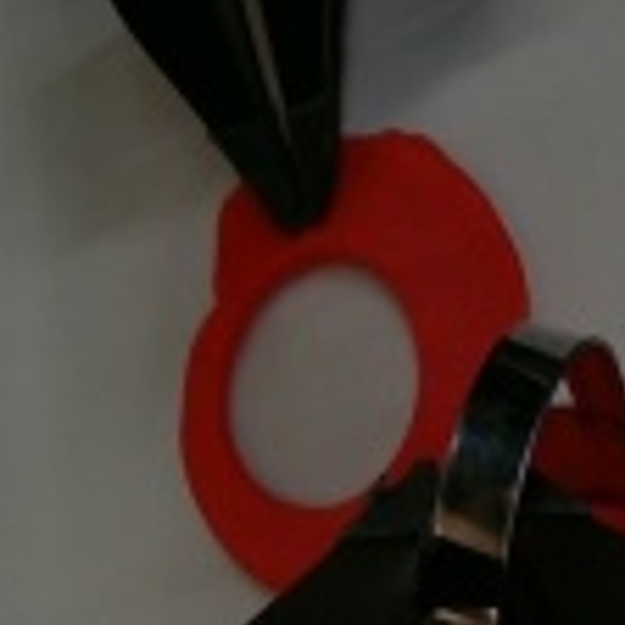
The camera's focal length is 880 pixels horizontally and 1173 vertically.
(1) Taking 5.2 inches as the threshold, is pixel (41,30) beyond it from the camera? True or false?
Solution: true
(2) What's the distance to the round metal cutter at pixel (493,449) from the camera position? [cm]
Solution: 10
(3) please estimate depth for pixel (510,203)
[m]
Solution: 0.20
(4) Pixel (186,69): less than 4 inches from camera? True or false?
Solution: false
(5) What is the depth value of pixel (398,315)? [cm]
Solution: 21
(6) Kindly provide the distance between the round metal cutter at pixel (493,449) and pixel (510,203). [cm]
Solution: 11
